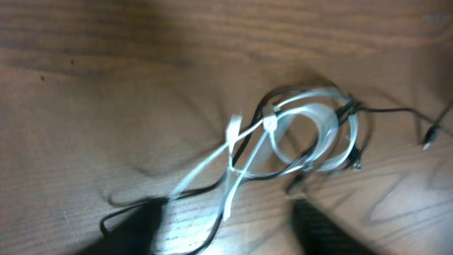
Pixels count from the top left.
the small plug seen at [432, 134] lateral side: Right.
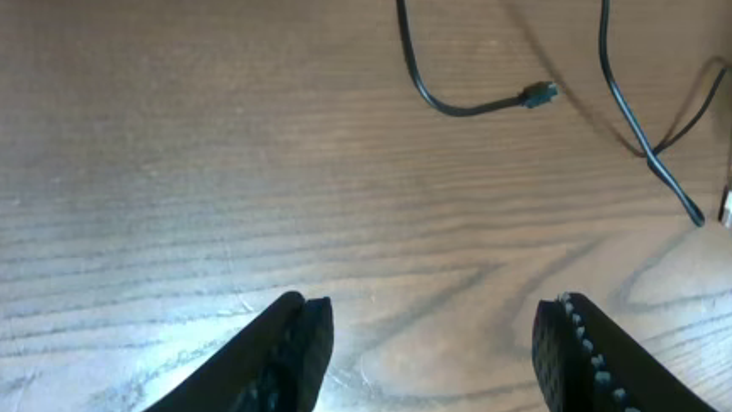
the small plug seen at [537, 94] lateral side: Right.
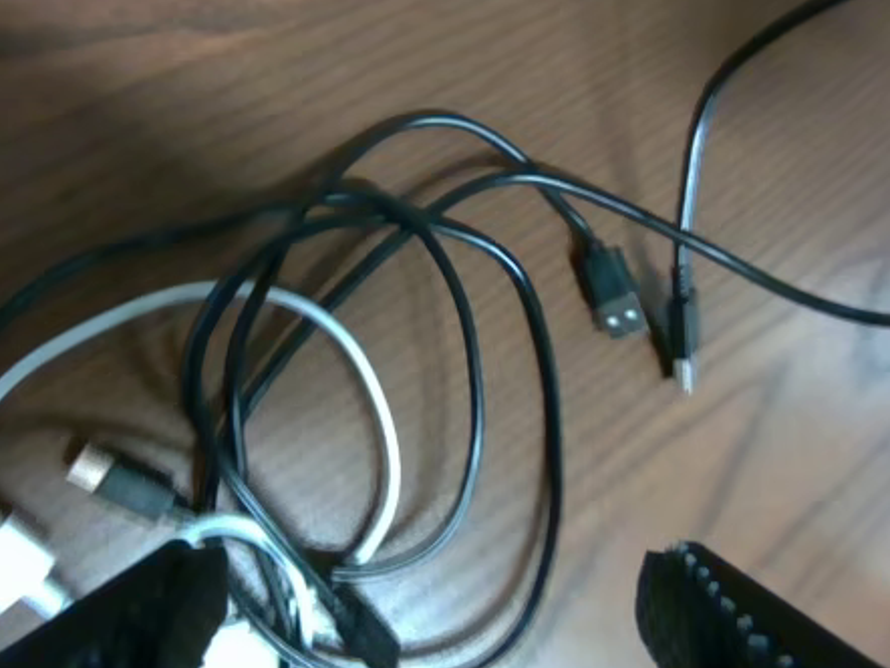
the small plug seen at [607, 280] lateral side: Right.
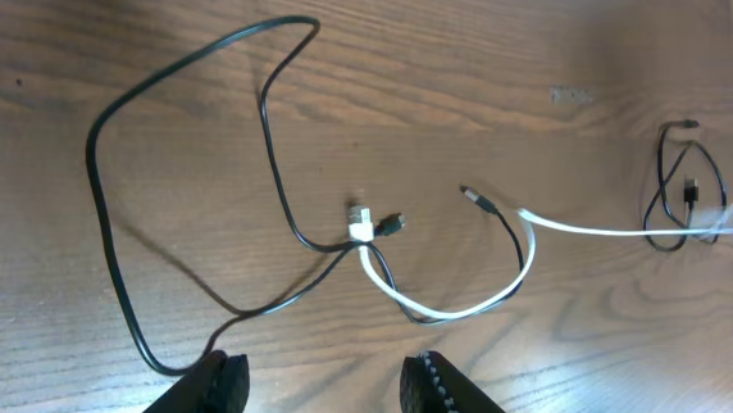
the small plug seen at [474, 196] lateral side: Right.
